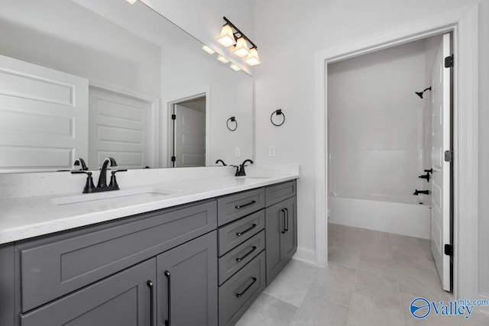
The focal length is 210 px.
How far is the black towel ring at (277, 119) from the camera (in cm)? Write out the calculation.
Opposite edges: (277, 109), (277, 126)
Actual size ≈ 19.0 cm
Apparent size = 126 - 109 = 17 px
Distance from the camera = focal length × actual size / apparent size = 210 × 19.0 / 17 = 234.7 cm
